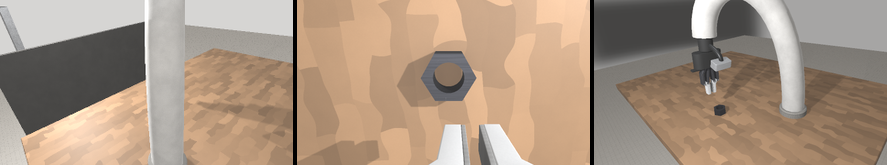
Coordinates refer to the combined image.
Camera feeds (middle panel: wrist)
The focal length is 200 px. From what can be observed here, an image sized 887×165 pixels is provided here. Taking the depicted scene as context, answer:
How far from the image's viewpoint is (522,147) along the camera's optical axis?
19.6cm

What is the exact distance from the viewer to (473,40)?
0.561ft

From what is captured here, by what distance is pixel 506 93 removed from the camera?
0.182 metres

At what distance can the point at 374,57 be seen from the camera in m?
0.177

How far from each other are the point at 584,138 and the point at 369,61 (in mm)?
218

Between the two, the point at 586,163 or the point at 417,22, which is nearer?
the point at 417,22

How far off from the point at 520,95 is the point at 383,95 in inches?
4.94

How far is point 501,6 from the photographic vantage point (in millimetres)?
164

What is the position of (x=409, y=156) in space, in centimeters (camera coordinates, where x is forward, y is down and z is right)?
(20.1, 7.5, -3.5)

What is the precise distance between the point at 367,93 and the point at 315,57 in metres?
0.052

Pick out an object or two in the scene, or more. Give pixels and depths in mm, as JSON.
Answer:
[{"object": "nut", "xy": [451, 90], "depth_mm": 167}]

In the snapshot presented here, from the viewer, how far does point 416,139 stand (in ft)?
0.643

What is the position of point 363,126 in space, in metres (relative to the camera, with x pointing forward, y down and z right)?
(0.194, 0.042, -0.077)

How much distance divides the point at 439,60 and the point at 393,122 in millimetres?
80

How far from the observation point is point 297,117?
19.3 centimetres

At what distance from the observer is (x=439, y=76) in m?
0.180
